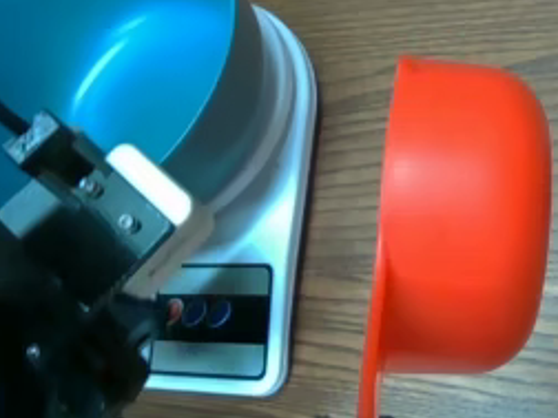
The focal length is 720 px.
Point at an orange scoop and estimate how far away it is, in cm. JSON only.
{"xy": [466, 184], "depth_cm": 10.1}
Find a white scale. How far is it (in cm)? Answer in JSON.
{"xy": [220, 354], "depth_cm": 35.1}
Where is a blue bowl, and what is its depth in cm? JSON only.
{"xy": [111, 36], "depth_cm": 40.1}
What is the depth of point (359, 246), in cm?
36.4
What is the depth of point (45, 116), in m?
0.23
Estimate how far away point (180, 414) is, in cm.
36.6
